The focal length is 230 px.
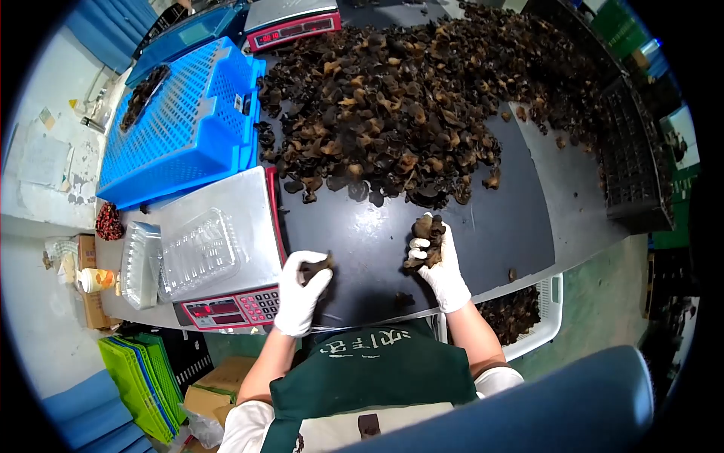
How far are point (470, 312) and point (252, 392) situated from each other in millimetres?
387

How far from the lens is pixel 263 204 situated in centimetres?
38.6

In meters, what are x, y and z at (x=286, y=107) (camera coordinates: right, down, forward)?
(-0.174, -0.315, 0.522)

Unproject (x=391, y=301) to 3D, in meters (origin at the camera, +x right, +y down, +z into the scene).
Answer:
(0.080, 0.150, 0.468)

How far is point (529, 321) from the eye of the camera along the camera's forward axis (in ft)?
2.509

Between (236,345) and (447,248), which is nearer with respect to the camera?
(447,248)

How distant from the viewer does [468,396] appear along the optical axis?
185mm

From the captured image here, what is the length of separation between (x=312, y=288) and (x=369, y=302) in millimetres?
200

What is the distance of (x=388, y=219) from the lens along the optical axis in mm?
480

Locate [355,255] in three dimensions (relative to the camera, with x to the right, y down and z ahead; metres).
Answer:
(0.005, 0.052, 0.476)

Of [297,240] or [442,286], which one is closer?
[442,286]

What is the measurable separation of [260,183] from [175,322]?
0.468m

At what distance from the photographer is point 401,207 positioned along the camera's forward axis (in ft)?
1.581

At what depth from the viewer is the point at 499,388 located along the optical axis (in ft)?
0.713

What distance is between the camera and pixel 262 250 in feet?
1.254

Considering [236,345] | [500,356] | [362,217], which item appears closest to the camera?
[500,356]

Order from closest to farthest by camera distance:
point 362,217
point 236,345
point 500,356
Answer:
point 500,356
point 362,217
point 236,345

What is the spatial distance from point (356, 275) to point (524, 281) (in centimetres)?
42.8

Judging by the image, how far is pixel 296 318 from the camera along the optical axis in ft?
0.991

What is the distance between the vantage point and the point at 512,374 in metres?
0.239

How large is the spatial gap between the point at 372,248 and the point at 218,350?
144.9cm

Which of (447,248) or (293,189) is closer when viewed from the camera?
(447,248)

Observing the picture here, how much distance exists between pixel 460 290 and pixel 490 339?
0.363 ft
